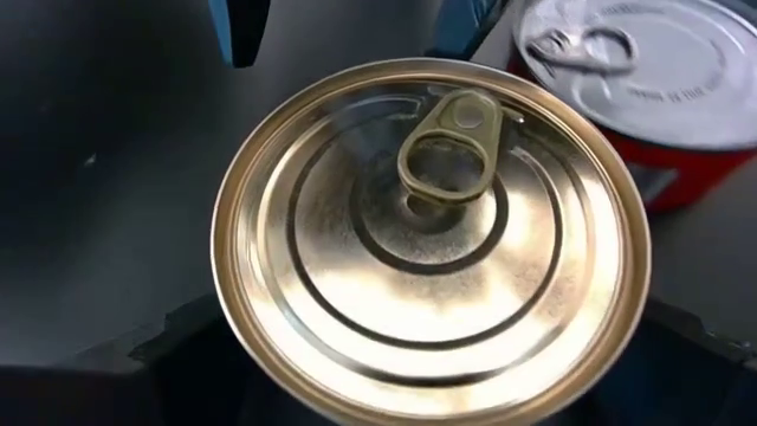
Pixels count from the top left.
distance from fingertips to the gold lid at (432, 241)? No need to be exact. 0.03 metres in a straight line.
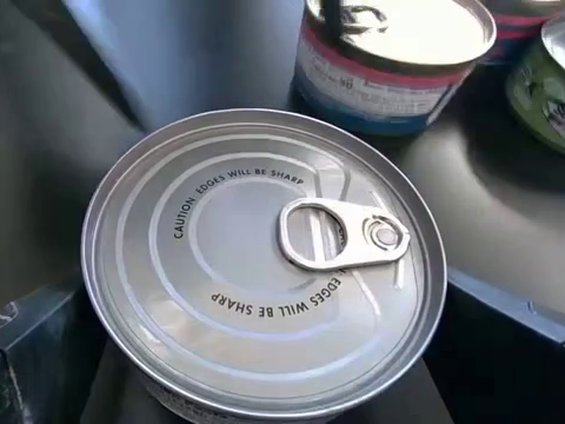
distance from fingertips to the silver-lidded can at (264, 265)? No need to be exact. 0.02 metres in a straight line.
